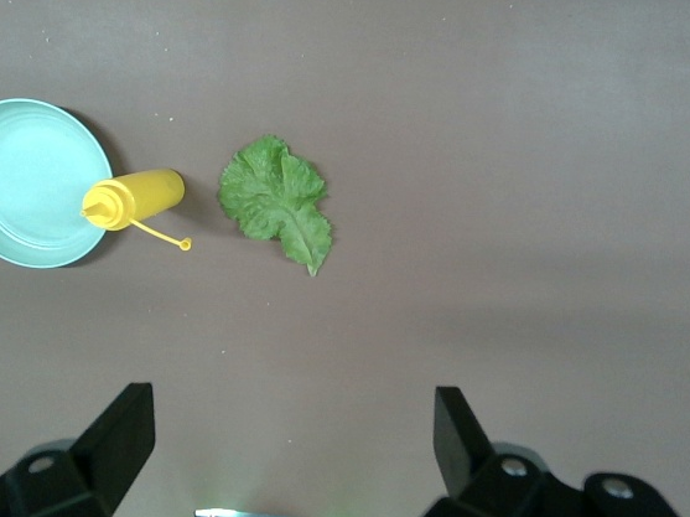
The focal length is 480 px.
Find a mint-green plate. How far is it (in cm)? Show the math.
Position in the image: (25, 161)
Edges: (18, 264), (36, 100)
Apparent size = √((36 − 18)² + (264 − 100)²) = 165 px
Real size ≈ 19.8 cm
Distance = focal length × real size ÷ apparent size = 480 × 19.8 ÷ 165 = 57.6 cm
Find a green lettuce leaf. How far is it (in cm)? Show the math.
Position in the image: (270, 189)
Edges: (228, 166), (330, 229)
Apparent size = √((330 − 228)² + (229 − 166)²) = 120 px
Real size ≈ 14.0 cm
Distance = focal length × real size ÷ apparent size = 480 × 14.0 ÷ 120 = 56.0 cm
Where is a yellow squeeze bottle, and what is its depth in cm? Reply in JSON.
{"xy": [117, 202], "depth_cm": 42.8}
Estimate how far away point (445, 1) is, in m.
0.517
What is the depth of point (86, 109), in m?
0.558
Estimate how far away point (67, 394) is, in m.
0.635
